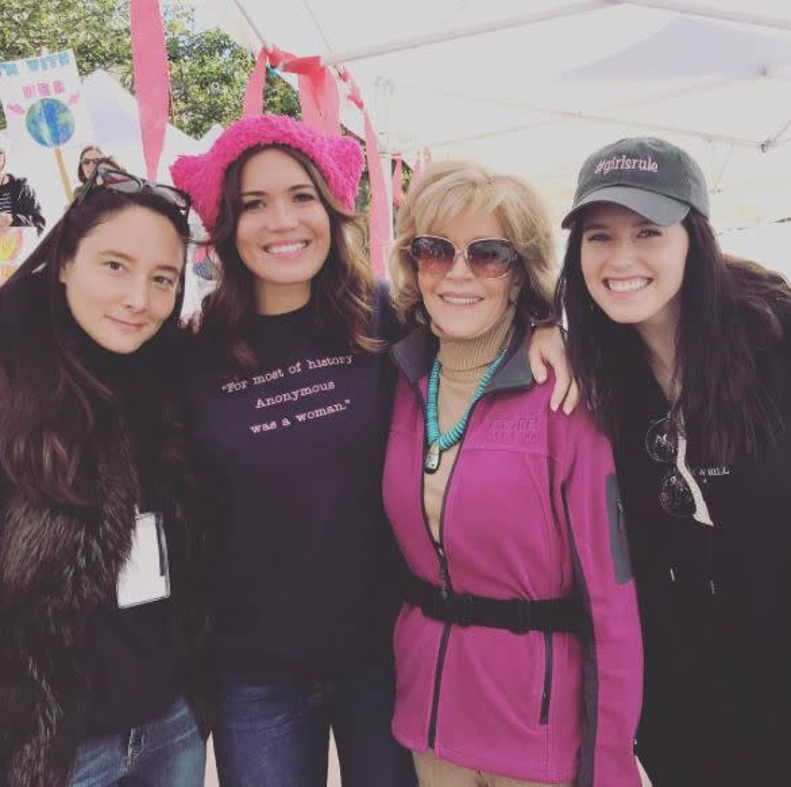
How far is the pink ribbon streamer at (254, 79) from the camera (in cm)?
295.5
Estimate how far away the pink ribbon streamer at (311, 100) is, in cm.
319.3
